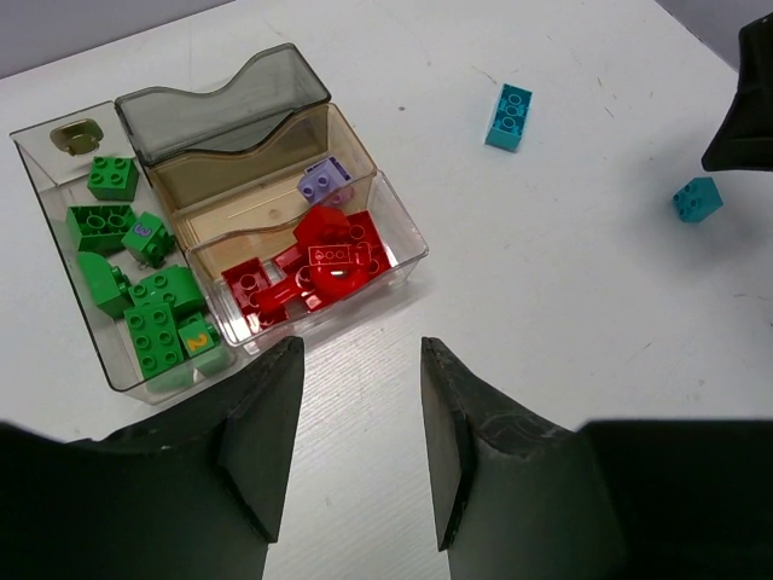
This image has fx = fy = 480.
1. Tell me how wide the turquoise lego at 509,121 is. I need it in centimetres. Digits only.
3.3
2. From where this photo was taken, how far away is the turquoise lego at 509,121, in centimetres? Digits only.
47.1
